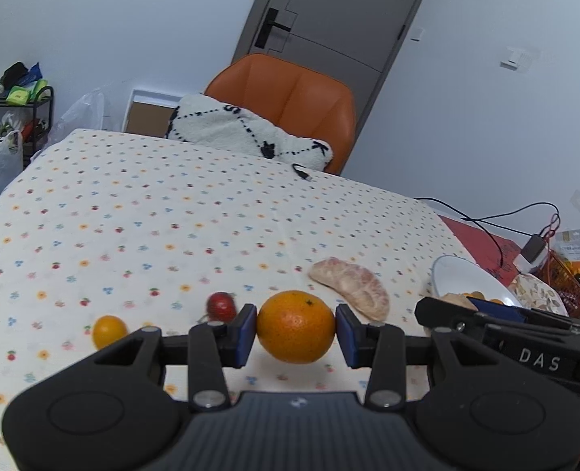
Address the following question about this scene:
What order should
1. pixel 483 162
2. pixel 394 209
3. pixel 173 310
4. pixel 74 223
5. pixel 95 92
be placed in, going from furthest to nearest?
pixel 95 92, pixel 483 162, pixel 394 209, pixel 74 223, pixel 173 310

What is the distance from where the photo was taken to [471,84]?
102.3 cm

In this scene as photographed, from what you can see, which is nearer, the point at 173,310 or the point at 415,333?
the point at 173,310

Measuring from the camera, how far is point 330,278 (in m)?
0.292

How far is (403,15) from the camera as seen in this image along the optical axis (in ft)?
4.468

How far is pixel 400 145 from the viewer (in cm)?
145.8

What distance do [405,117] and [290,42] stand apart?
0.745 meters

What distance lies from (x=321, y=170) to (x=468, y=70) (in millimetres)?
923

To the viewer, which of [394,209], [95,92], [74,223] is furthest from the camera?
[95,92]

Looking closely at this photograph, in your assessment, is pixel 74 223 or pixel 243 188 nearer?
pixel 74 223

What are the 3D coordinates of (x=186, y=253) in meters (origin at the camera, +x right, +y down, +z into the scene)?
(-0.094, 0.016, 0.262)

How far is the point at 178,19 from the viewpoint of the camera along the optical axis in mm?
1183

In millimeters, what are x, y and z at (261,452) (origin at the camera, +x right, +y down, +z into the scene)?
(-5, 39, 43)

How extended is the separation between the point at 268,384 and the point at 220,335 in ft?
0.341

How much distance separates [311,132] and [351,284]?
717mm

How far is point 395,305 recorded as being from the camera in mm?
308

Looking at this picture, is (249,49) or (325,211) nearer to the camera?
(325,211)

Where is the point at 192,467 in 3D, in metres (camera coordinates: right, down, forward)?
(-0.017, 0.039, 0.038)

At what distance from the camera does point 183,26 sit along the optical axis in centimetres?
121.7

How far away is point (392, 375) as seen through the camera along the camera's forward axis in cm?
6.9

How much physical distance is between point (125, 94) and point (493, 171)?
71.53 inches

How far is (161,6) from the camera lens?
3.627ft

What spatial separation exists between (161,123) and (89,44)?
67.6cm
